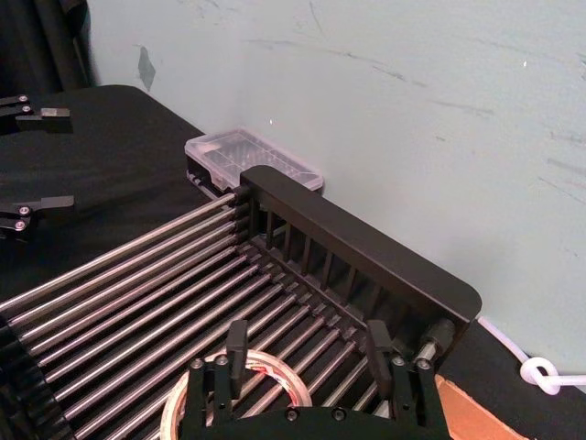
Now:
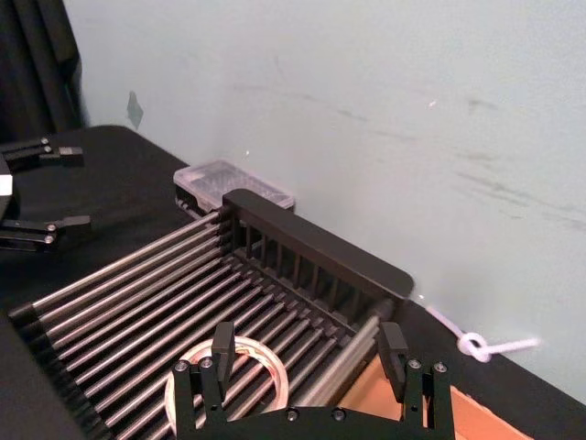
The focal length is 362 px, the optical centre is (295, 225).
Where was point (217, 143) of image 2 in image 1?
[236, 109]
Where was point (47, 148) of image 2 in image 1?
[25, 108]
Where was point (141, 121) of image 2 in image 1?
[153, 81]
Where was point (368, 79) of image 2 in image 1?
[434, 30]
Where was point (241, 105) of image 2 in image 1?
[265, 65]
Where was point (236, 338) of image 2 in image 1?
[250, 352]
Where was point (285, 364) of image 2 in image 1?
[309, 387]
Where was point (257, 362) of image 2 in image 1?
[275, 383]
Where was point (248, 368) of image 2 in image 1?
[264, 389]
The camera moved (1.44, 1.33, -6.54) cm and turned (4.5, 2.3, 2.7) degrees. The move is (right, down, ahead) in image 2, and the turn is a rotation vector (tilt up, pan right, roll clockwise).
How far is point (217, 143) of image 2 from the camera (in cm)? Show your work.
Match in image 1: (236, 109)
Lens distortion: small
Without the rotation = (236, 109) rotated by (-4.5, -2.3, -2.7) degrees = (218, 142)
Shift in x = 218 − 217 = 1 px, too small to triangulate
Estimated depth ≈ 55.1 cm
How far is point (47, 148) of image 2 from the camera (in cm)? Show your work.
Match in image 1: (25, 108)
Lens distortion: small
Without the rotation = (25, 108) rotated by (-4.5, -2.3, -2.7) degrees = (3, 149)
Shift in x = 3 − 47 = -44 px
Pixels from centre = 3 − 295 = -292 px
Depth = (focal length × move right − pixels from centre × move ahead) / shift = (362 × 1.44 − (-292) × (-6.54)) / (-44) = (521.28 − 1909.68) / (-44) = -1388.4 / (-44) = 31.6 cm
